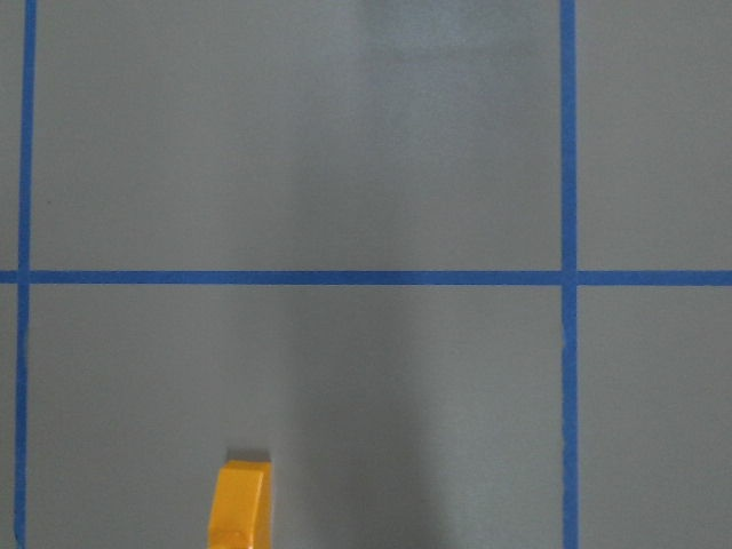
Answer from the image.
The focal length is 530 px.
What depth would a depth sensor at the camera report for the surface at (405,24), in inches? 14.6 in
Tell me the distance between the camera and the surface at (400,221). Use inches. 14.6 in
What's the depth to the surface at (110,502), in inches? 15.4 in
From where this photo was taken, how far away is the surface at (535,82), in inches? 14.1 in
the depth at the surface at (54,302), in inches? 15.8 in
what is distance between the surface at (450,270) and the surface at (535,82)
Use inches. 5.5 in
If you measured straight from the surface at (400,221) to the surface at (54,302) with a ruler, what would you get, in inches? 10.6 in
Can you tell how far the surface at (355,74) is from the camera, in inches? 14.8 in
